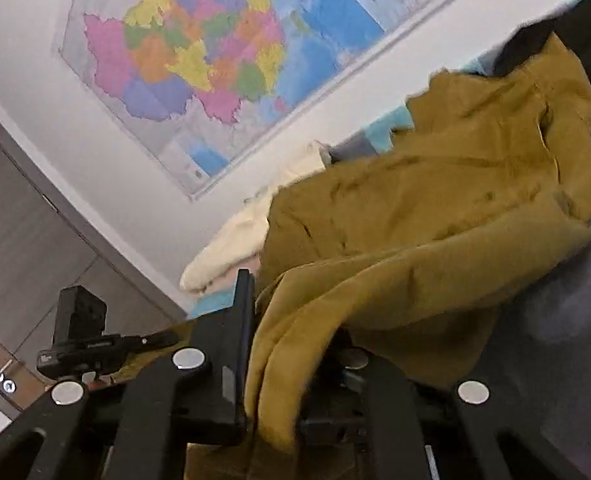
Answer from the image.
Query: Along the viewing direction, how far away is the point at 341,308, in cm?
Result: That's 9.7 cm.
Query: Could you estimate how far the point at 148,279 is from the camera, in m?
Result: Estimated at 1.650 m.
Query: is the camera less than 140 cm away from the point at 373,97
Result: yes
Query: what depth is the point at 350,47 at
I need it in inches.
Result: I'd say 23.2 in.
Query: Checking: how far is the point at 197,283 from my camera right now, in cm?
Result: Roughly 88.2 cm from the viewpoint.
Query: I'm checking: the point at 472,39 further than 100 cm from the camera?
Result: no
